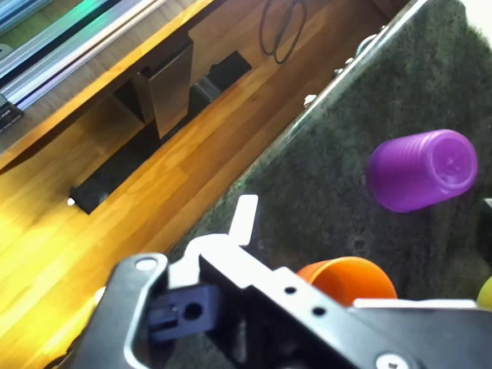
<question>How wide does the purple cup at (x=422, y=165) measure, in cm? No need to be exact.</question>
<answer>Best guess: 6 centimetres.</answer>
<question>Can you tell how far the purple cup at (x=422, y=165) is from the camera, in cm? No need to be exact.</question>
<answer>Looks like 34 centimetres.</answer>
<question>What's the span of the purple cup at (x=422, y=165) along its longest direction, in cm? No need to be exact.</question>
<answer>My estimate is 10 centimetres.</answer>
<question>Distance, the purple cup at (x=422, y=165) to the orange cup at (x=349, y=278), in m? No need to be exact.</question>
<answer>Just about 0.11 metres.</answer>
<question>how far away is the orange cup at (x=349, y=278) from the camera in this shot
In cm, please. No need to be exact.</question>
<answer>33 centimetres from the camera.</answer>
